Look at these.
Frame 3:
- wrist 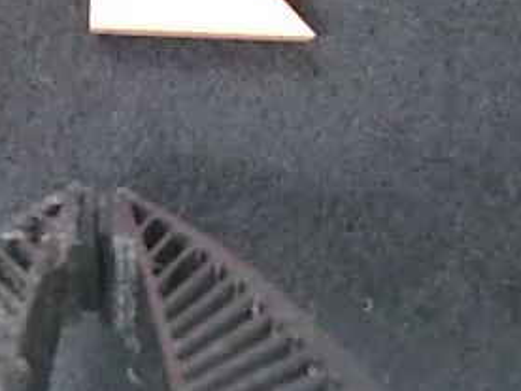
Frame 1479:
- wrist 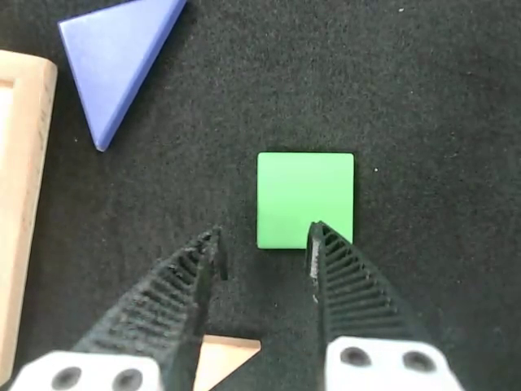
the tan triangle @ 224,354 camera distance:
5.5 inches.
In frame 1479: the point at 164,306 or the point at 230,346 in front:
The point at 164,306.
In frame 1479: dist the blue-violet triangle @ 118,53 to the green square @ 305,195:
3.4 inches.
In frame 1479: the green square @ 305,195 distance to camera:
5.4 inches.
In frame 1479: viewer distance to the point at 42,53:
5.6 inches.
